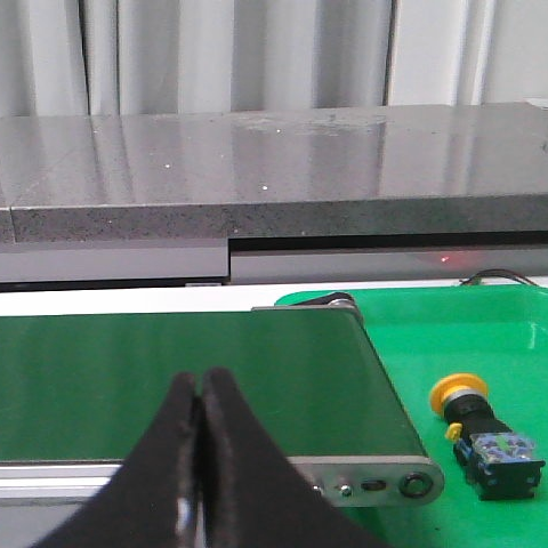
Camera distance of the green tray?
The camera is 50.3 cm from the green tray.
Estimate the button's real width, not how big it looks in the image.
About 3.6 cm, judging by the image.
